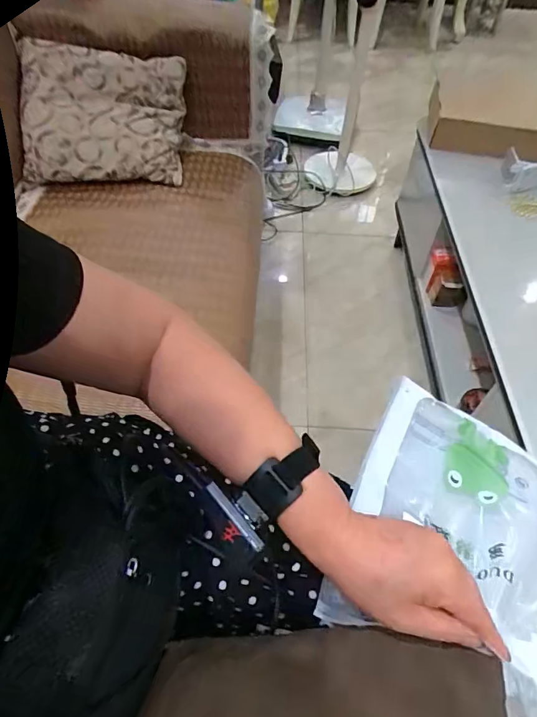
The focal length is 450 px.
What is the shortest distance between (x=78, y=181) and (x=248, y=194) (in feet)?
1.311

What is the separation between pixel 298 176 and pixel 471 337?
3.162 feet

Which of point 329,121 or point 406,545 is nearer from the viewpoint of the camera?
point 406,545

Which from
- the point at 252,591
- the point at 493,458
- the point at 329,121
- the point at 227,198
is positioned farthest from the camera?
the point at 329,121

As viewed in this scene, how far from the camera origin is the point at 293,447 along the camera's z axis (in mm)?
355

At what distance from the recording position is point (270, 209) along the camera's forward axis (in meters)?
1.691

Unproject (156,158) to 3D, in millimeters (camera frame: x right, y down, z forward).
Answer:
(-263, -468, 1047)

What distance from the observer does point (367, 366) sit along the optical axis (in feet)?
3.894

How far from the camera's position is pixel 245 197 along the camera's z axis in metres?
1.012

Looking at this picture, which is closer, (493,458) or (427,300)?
(493,458)

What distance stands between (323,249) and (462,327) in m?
0.611

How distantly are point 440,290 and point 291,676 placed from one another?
3.275 ft

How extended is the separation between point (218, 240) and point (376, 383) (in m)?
0.546

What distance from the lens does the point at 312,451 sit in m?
0.369

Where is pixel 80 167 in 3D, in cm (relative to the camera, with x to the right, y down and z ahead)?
(-43.1, -43.8, 102.8)

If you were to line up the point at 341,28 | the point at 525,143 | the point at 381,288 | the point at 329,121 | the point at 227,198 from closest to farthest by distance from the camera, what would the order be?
the point at 227,198 → the point at 525,143 → the point at 381,288 → the point at 329,121 → the point at 341,28

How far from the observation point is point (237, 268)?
0.869 meters

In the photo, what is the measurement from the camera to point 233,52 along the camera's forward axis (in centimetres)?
99.5

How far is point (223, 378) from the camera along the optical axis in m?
0.369

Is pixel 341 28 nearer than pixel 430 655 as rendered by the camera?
No

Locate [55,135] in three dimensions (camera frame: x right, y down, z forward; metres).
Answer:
(-0.477, -0.500, 1.005)

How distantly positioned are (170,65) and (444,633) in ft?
3.933

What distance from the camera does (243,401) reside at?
360mm
